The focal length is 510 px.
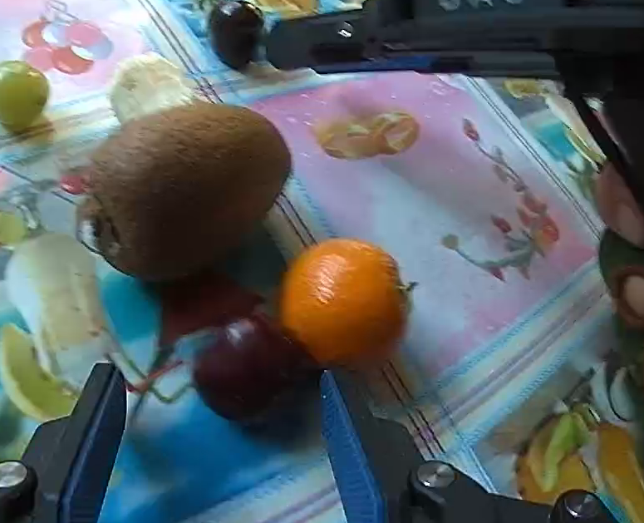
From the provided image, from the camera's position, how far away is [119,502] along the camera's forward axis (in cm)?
10.9

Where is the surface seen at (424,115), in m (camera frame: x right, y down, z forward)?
(0.049, -0.066, 0.227)

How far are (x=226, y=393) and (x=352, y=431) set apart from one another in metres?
0.04

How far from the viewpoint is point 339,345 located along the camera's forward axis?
12.1 centimetres

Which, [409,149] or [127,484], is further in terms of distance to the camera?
[409,149]

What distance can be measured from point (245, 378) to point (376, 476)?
0.144 feet

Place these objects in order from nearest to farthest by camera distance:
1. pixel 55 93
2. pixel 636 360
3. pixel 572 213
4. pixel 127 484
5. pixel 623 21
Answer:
pixel 623 21, pixel 127 484, pixel 55 93, pixel 636 360, pixel 572 213

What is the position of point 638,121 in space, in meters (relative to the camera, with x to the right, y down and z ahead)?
(0.086, -0.035, 0.114)

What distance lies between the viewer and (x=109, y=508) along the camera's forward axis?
108 mm

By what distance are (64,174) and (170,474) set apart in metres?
0.10

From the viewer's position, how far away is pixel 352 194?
18.6cm

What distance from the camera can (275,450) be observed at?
130 millimetres

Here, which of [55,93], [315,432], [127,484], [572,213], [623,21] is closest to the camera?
[623,21]

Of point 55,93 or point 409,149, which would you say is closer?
point 55,93

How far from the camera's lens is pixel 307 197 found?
17.9cm

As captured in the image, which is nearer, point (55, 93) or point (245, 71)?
point (55, 93)

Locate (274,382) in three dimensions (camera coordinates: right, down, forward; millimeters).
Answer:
(-11, 29, 118)

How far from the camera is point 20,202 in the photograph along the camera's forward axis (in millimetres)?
140

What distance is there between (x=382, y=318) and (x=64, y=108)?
0.14 metres

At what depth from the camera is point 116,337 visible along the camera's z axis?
0.13 meters

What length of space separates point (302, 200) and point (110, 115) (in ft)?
0.25

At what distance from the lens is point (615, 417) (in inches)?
6.82

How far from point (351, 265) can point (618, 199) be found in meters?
0.08
